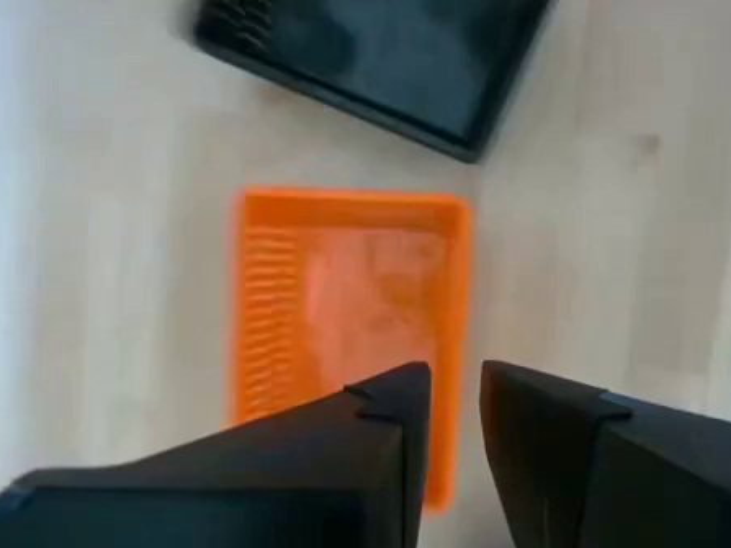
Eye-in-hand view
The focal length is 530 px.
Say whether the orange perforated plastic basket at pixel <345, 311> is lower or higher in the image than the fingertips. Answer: higher
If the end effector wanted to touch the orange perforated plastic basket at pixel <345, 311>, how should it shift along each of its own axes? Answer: left 4.7 cm, down 5.9 cm, forward 19.8 cm
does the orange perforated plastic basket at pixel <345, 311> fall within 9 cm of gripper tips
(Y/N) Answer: N
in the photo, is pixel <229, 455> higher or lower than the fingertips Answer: lower
